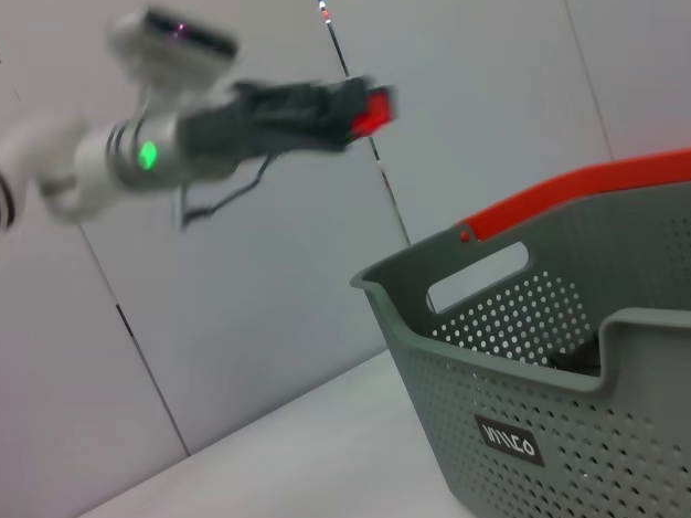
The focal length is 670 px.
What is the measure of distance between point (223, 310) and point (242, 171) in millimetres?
181

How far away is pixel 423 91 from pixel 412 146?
0.082 m

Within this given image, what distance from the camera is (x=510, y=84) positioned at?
681mm

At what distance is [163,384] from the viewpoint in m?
0.848

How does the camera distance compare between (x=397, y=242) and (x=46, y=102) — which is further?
(x=397, y=242)

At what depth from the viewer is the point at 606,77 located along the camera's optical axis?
1.899ft

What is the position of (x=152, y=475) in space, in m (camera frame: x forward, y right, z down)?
(0.842, -0.240, 0.270)

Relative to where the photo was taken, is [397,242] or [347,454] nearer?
[347,454]

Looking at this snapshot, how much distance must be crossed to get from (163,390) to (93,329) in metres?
0.115

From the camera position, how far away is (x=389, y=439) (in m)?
0.681

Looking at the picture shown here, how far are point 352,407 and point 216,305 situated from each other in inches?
8.68

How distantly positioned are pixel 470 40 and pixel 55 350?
1.953 ft

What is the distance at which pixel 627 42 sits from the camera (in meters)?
0.548

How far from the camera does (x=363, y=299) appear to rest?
36.36 inches

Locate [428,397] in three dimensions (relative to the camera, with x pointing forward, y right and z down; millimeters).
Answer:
(474, 59, 98)

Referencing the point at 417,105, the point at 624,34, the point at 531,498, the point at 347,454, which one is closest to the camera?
the point at 531,498

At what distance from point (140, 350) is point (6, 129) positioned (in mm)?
300

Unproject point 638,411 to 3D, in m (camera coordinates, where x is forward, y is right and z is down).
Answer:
(0.286, 0.125, 0.065)

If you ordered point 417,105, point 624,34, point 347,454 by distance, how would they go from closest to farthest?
point 624,34
point 347,454
point 417,105

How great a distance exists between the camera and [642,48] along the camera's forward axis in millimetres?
537

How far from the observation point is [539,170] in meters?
0.690

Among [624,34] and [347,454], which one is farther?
[347,454]

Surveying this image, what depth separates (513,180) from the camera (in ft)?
2.392
